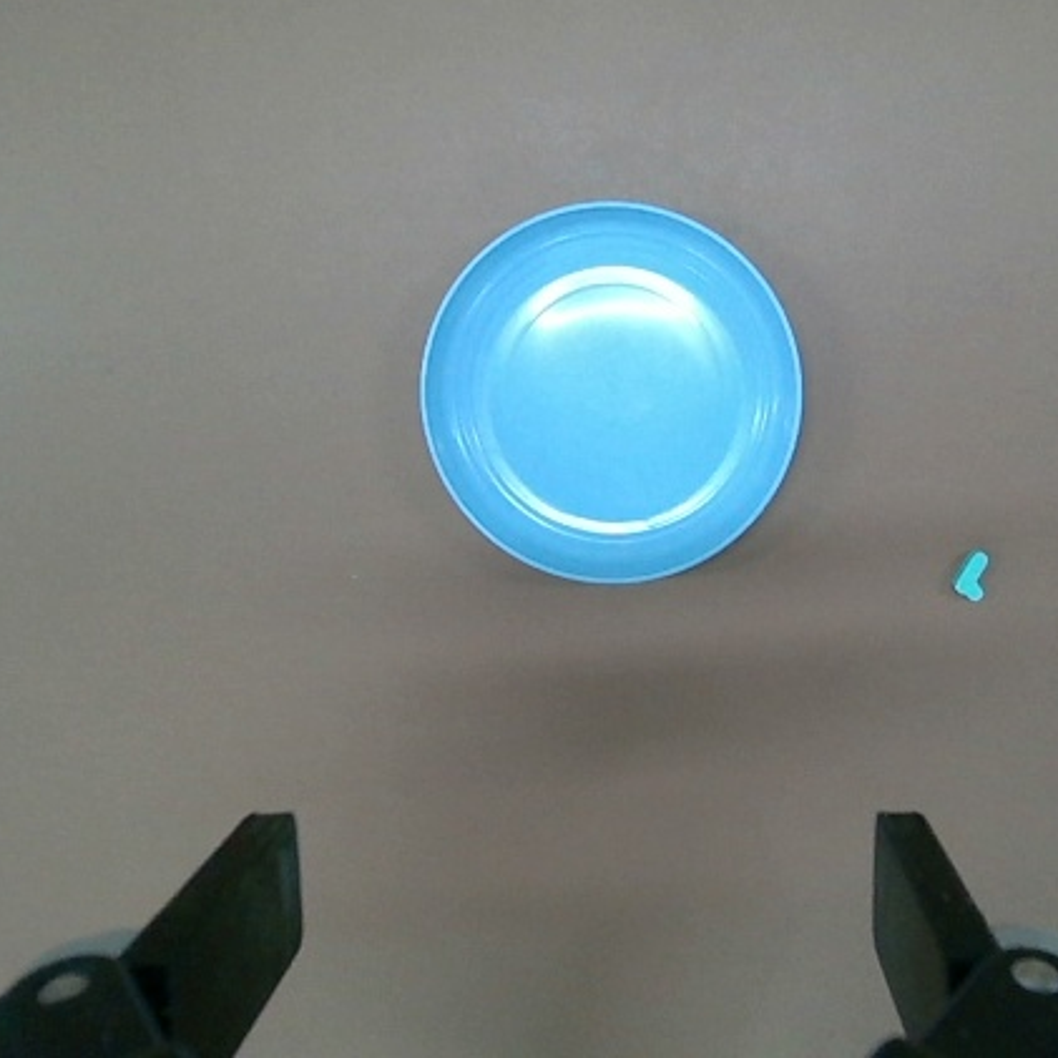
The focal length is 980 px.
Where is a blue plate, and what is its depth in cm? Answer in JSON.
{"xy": [611, 355], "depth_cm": 52.2}
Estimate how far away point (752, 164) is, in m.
0.512
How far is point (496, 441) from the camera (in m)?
0.526
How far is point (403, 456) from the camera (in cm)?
53.6
